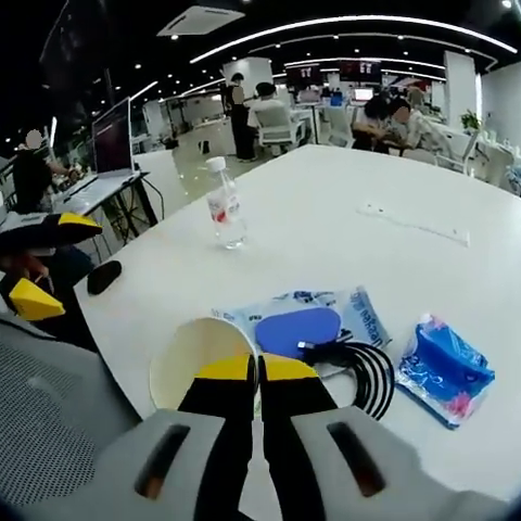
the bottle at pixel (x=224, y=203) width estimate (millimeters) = 55
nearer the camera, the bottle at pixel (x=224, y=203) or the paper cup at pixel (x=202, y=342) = paper cup
